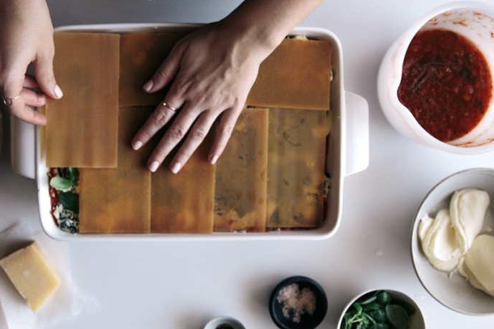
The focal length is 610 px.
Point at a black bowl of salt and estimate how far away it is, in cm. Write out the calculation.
Position in the image: (297, 304)
Edge pixels: (276, 324), (320, 286)
Apparent size = √((320 - 276)² + (324 - 286)²) = 58 px
True size ≈ 7.0 cm
Distance from the camera = focal length × true size / apparent size = 610 × 7.0 / 58 = 73.6 cm
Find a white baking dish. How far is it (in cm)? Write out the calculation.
Position in the image: (338, 148)
Edge pixels: (11, 162), (367, 139)
Apparent size = √((367 - 11)² + (162 - 139)²) = 357 px
True size ≈ 38.1 cm
Distance from the camera = focal length × true size / apparent size = 610 × 38.1 / 357 = 65.1 cm
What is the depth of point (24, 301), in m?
0.735
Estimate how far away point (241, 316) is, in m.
0.749
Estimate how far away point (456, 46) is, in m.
0.723
